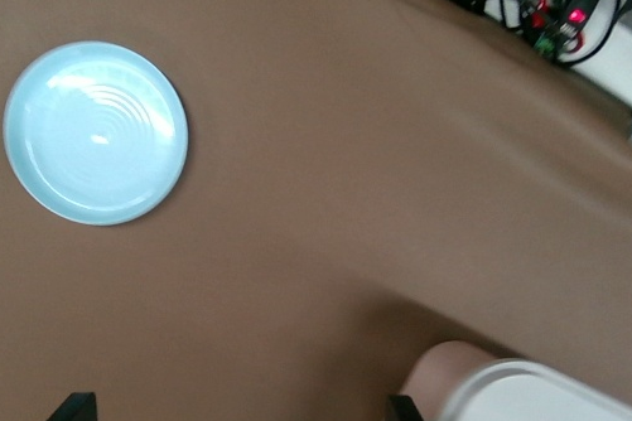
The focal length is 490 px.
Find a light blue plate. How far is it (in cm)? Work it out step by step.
Location: (95, 119)
Opposite edges: (29, 66), (162, 199)
Size in the image = sqrt((162 - 29)^2 + (199 - 66)^2) = 188 px
Actual size: about 18.9 cm
Depth = focal length * actual size / size in the image = 490 * 18.9 / 188 = 49.3 cm
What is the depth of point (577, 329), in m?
0.576
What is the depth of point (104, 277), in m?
0.536
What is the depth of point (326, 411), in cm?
56.8
